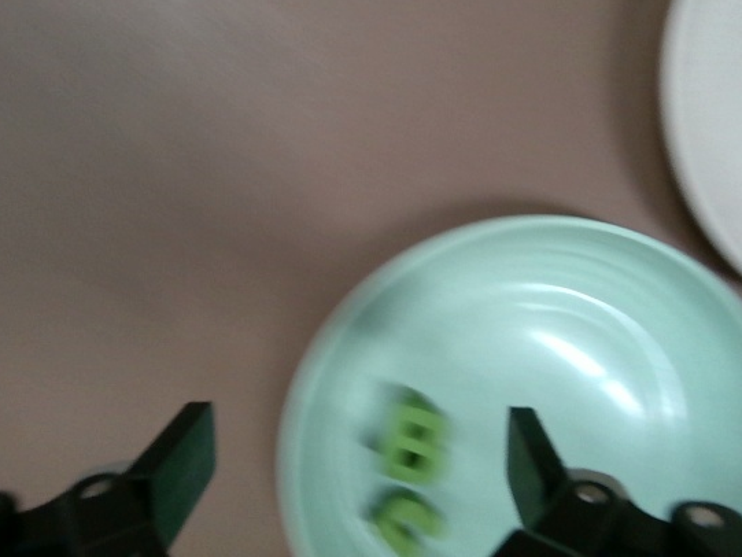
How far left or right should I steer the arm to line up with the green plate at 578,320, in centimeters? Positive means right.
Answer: 8.7
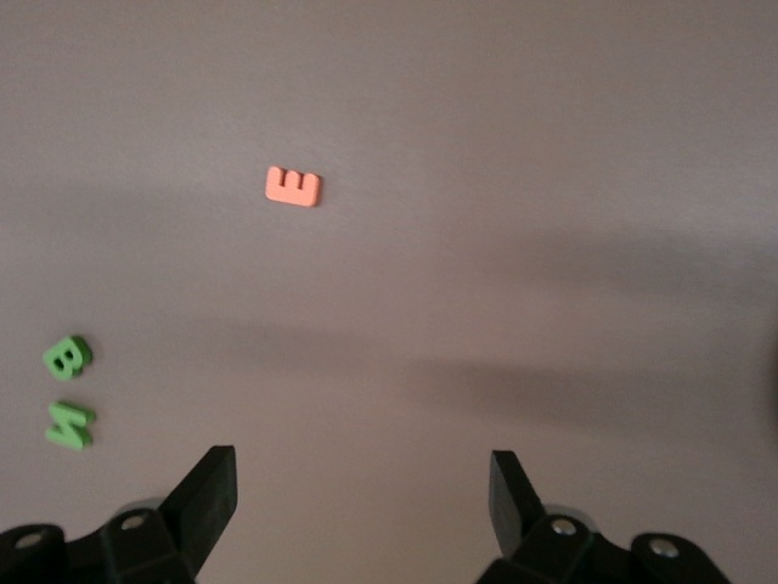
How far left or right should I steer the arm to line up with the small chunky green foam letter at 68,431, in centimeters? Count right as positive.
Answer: -23.3
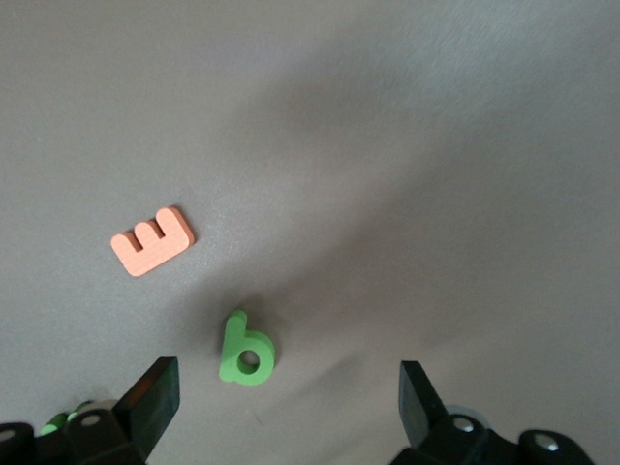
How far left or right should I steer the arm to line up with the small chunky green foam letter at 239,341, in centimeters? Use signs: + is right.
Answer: -2.3
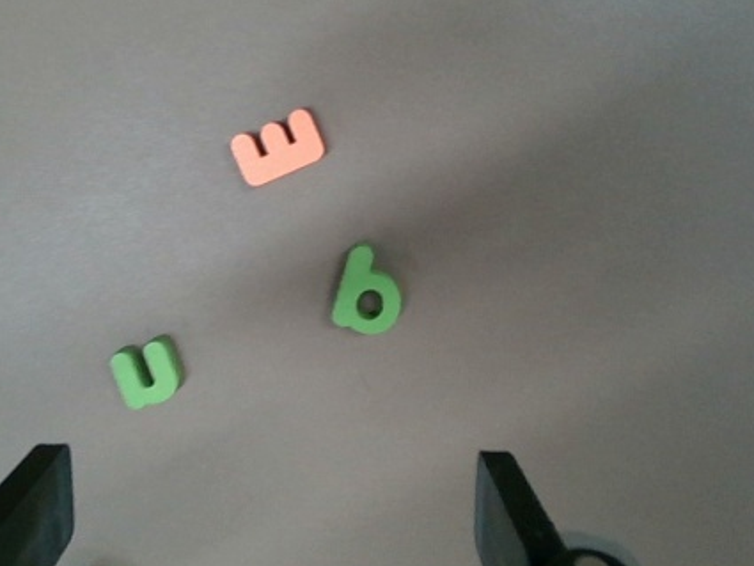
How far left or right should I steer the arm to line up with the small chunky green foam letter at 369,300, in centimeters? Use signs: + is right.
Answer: 3.1
